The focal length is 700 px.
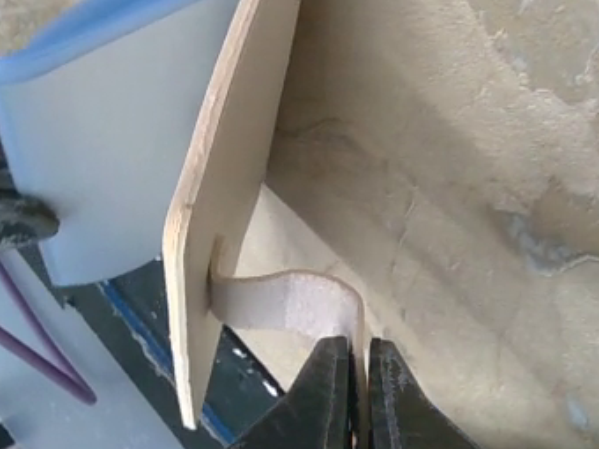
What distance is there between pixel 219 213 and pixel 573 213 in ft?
0.26

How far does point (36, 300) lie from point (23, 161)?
0.34 meters

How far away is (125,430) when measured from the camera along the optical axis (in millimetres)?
433

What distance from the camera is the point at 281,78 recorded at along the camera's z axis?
0.18 metres

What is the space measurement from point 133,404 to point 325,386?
31.6cm

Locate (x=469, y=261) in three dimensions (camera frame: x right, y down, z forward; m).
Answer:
(0.044, 0.010, 0.175)

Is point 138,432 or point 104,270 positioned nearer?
point 104,270

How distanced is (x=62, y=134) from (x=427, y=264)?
96 millimetres

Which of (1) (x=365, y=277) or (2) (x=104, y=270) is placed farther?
(1) (x=365, y=277)

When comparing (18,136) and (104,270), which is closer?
(18,136)

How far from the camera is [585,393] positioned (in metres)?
0.16

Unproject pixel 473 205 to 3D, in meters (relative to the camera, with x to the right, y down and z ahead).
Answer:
(0.042, -0.005, 0.167)

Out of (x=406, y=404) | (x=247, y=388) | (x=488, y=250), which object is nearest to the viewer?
(x=406, y=404)

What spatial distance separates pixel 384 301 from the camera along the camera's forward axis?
207 millimetres

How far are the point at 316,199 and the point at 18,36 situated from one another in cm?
19.8

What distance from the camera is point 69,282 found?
0.18 m

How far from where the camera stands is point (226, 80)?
13.9 cm

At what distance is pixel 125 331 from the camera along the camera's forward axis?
363 mm

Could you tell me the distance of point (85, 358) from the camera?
434 mm

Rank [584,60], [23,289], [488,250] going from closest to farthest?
[584,60]
[488,250]
[23,289]

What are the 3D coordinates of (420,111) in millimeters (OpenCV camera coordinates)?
(30, -27, 169)

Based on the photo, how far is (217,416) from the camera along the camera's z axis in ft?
1.08

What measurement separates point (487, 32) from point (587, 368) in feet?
0.27
